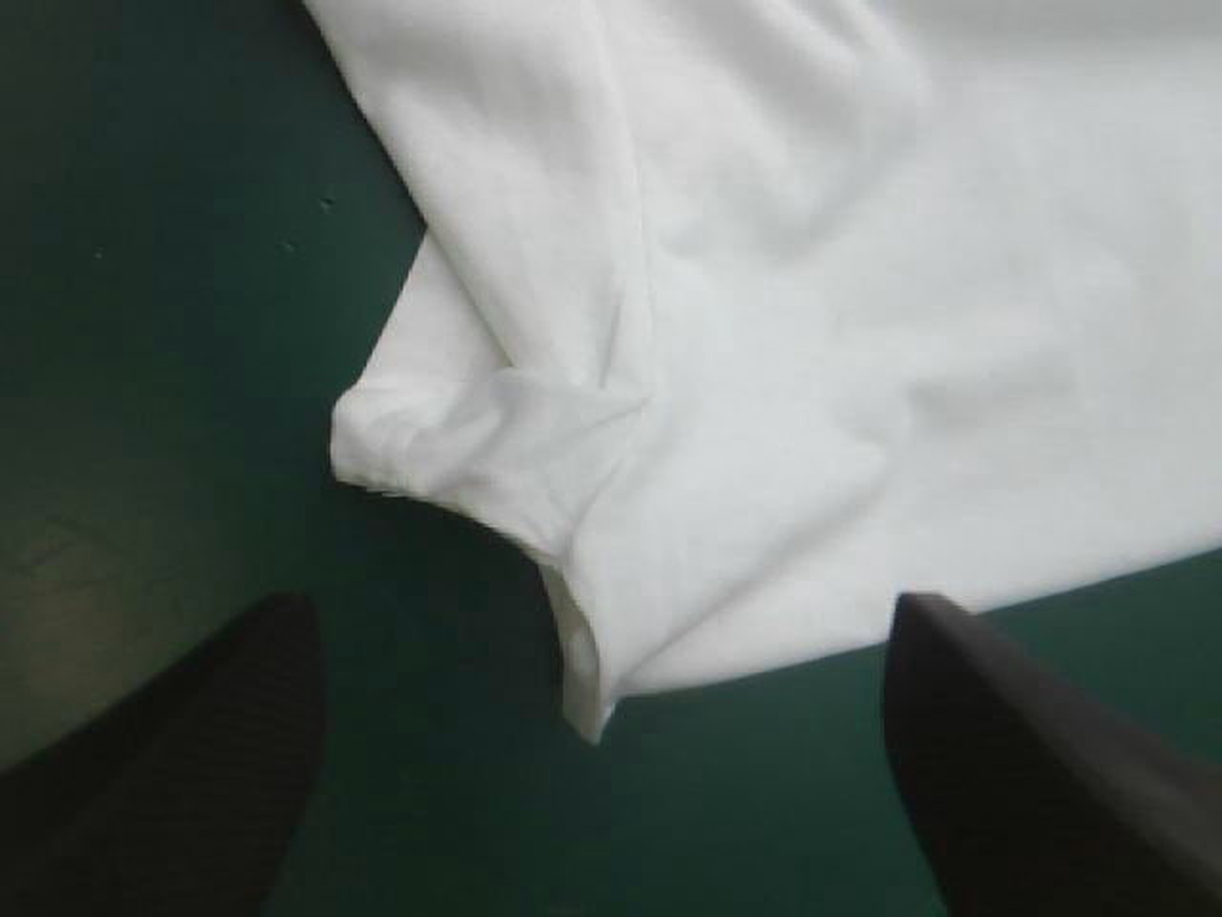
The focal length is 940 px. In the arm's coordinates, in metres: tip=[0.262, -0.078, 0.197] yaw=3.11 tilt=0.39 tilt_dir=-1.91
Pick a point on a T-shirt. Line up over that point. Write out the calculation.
T-shirt: at (808, 310)
Going straight down, the gripper lands at: (564, 566)
Error right in the image ≈ 0.069 m
Error up in the image ≈ 0.058 m
Image right, in the arm's axes = (cos(yaw), sin(yaw)) = (cos(3.11), sin(3.11)) = (-1.000, 0.032)
Image up, in the arm's axes = (-sin(yaw), cos(yaw)) = (-0.032, -1.000)
Move = error right × image right + error up × image up = 0.069 × (-1.000, 0.032) + 0.058 × (-0.032, -1.000) = (-0.071, -0.056) m
New position = tip + move = (0.262, -0.078) + (-0.071, -0.056) = (0.191, -0.134) m
Length of the move = √((-0.071)² + (-0.056)²) = 0.090 m
Lined up to begin with (within 0.02 m)? 0.090 ≥ 0.02, so no
